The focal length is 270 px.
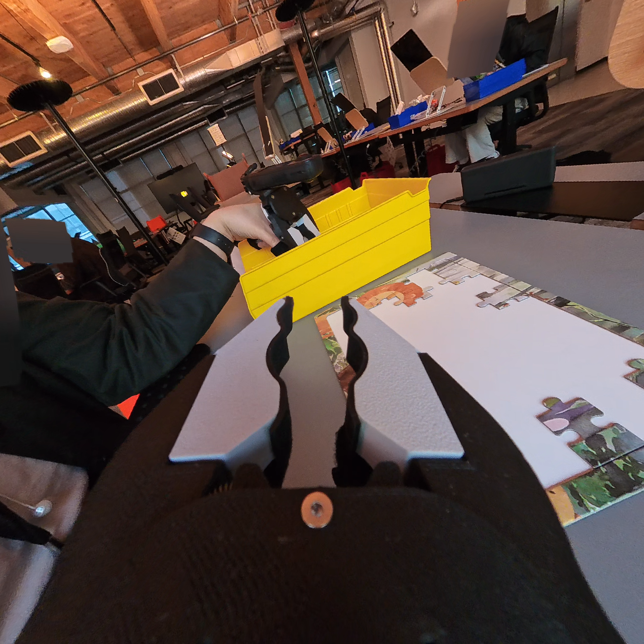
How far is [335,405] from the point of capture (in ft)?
0.82

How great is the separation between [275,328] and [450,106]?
2.77m

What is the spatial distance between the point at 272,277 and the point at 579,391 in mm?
310

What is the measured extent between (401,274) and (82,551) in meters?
0.39

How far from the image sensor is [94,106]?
465.0cm

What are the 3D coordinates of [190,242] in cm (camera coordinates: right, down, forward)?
(-19.1, -11.6, 39.4)

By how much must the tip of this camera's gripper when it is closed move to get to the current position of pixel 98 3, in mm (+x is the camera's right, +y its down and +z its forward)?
(-2841, -4037, 3283)

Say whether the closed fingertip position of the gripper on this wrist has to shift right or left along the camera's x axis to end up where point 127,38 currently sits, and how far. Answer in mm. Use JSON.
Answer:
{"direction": "left", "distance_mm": 2987}

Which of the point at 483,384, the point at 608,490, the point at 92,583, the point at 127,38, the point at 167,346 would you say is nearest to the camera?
the point at 92,583

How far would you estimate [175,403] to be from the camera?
0.250ft

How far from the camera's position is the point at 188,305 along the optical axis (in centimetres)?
38.2

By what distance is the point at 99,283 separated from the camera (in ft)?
9.04

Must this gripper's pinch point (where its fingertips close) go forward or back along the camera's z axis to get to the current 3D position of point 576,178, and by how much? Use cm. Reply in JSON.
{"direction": "forward", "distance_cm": 26.1}

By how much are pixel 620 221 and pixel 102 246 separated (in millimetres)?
3682

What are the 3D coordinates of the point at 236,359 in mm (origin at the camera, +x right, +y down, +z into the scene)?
(-29, 13, 91)

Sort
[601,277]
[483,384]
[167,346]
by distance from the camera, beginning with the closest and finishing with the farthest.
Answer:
[483,384] → [601,277] → [167,346]

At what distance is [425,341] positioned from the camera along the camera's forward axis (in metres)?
0.27

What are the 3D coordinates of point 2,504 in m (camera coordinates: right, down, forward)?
(-0.254, 0.145, 0.214)

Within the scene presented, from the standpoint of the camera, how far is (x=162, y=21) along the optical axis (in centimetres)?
419.1

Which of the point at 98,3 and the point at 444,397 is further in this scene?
the point at 98,3

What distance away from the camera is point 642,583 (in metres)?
0.11

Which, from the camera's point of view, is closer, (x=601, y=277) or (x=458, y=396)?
(x=458, y=396)

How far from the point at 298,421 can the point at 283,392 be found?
18.7 centimetres

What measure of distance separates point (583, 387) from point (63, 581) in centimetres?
25.5

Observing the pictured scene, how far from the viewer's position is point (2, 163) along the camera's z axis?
439.4 centimetres

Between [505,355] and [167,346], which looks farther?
[167,346]

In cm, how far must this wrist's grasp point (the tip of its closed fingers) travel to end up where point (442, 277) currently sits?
25.0
